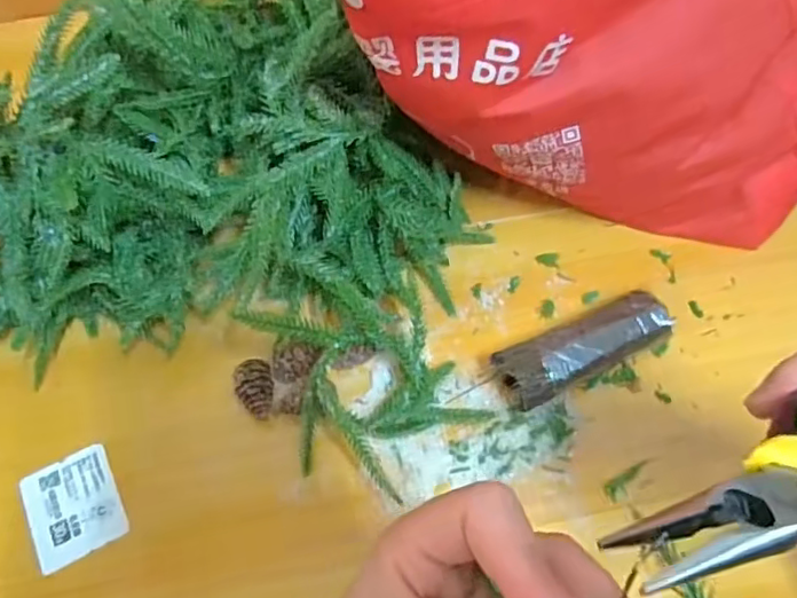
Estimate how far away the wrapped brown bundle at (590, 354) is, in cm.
39.5
